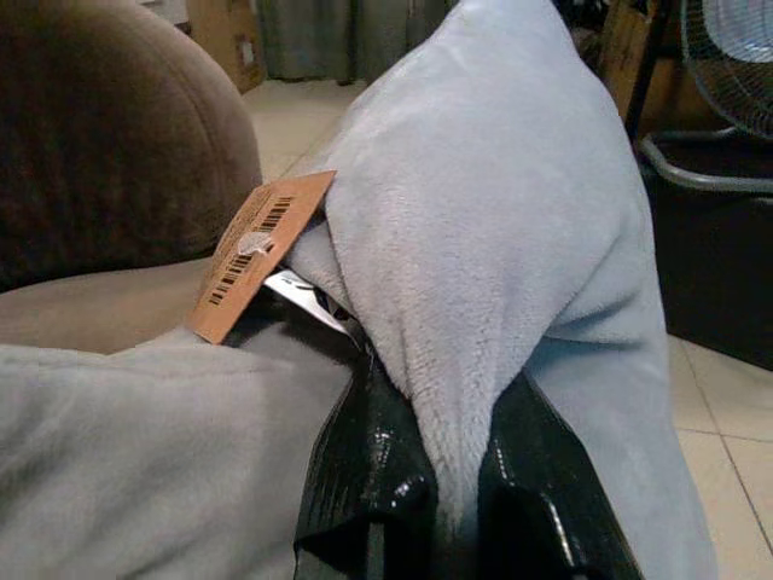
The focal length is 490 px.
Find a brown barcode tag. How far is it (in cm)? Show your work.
Pixel: (274, 214)
Opposite edges: (191, 329), (302, 177)
Size in the image = sqrt((302 - 191)^2 + (329 - 177)^2) = 188 px
Physical size: about 4.9 cm
Depth = focal length * physical size / size in the image = 490 * 4.9 / 188 = 12.8 cm
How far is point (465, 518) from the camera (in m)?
0.062
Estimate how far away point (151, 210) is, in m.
0.523
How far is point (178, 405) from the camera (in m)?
0.090
